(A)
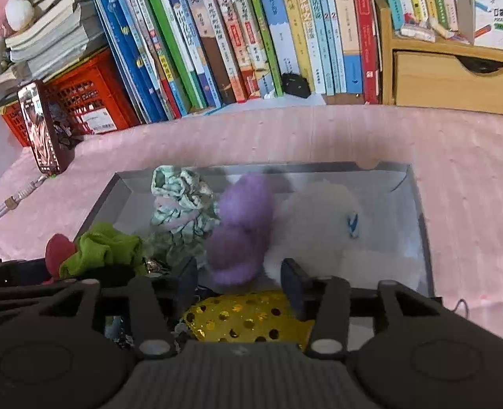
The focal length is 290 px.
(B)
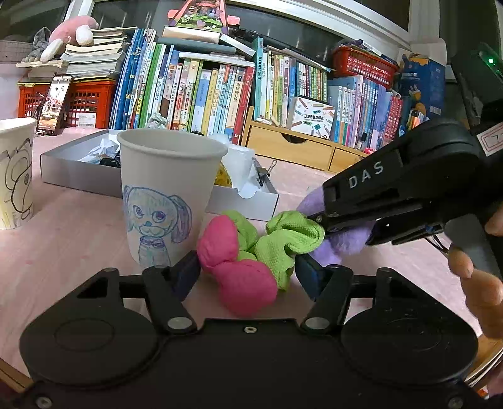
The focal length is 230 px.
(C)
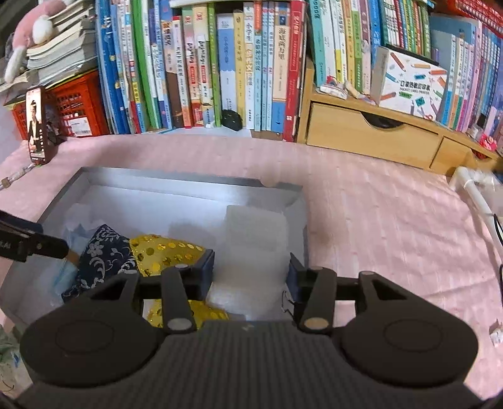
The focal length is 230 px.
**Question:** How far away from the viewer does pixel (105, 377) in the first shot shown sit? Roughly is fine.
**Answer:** 44 mm.

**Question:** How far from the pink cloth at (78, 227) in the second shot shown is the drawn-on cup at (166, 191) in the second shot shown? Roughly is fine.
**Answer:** 115 mm.

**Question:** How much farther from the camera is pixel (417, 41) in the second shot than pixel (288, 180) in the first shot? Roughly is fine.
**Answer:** 321 mm.

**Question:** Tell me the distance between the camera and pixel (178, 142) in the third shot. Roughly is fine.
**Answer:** 370 mm.

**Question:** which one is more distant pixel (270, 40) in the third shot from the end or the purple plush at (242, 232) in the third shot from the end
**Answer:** Pixel (270, 40) in the third shot from the end.

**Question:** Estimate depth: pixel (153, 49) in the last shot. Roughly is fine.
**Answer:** 313 mm.

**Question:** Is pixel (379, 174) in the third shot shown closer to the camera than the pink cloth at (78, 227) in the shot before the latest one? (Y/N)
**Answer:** N.

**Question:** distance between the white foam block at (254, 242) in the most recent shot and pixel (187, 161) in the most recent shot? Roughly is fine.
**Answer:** 235 mm.

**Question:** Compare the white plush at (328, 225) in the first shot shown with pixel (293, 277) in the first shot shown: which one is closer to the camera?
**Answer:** Pixel (293, 277) in the first shot shown.

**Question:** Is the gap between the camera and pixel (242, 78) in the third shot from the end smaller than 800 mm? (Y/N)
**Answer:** Y.

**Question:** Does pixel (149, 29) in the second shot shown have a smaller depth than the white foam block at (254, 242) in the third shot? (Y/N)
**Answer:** N.

